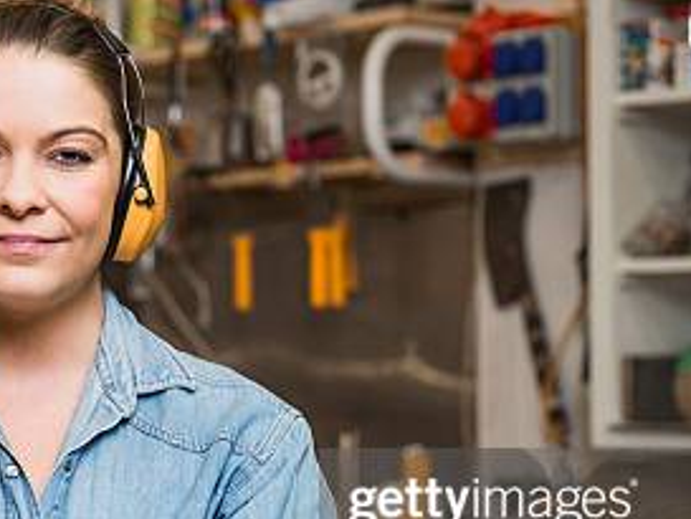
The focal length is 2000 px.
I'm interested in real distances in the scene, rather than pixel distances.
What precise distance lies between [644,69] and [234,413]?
6.84 ft

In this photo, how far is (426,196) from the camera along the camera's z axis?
4.27 metres

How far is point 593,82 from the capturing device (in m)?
3.69

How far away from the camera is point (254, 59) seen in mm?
4446

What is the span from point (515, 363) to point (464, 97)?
0.61 meters

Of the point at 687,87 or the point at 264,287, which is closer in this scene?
the point at 687,87

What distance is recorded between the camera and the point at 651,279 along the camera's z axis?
148 inches

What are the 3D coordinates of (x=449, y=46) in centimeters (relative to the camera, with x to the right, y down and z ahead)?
(20, -42, 403)

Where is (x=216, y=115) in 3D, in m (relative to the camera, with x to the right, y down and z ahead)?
(-0.28, -0.32, 4.41)

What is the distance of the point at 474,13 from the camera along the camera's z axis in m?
4.22

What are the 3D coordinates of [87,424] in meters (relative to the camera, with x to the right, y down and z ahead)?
(-0.22, 0.14, 1.72)

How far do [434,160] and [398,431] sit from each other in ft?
1.96

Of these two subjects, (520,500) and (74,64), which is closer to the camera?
(74,64)

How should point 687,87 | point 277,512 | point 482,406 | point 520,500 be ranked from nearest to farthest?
point 277,512
point 520,500
point 687,87
point 482,406

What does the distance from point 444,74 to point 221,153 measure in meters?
0.50

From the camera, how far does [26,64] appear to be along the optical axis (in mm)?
1710

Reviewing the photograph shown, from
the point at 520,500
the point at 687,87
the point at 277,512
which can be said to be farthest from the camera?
the point at 687,87

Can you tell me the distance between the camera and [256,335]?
4484mm

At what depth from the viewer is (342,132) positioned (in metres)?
4.14

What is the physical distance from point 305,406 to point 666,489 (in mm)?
2006

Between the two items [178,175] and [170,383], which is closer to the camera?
[170,383]

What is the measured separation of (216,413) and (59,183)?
246mm

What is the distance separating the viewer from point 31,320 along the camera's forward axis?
1.77 metres
